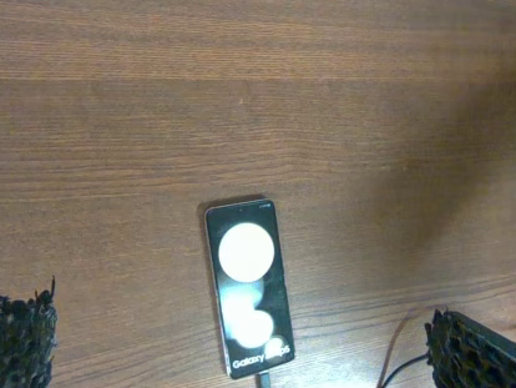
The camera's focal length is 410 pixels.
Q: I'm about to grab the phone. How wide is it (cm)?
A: 7 cm
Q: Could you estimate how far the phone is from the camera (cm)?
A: 39 cm
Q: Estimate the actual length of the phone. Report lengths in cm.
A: 16 cm
